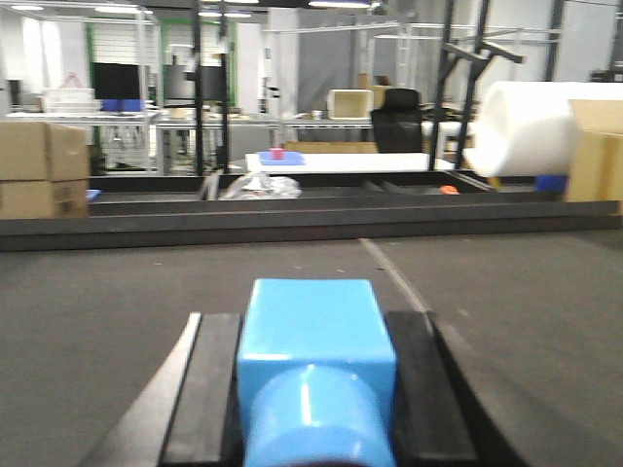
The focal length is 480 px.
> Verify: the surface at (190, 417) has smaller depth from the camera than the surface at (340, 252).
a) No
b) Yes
b
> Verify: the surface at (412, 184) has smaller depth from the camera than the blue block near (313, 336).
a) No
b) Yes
a
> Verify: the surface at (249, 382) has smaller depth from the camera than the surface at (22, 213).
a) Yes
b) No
a
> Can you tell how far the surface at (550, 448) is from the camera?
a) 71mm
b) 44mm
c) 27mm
a
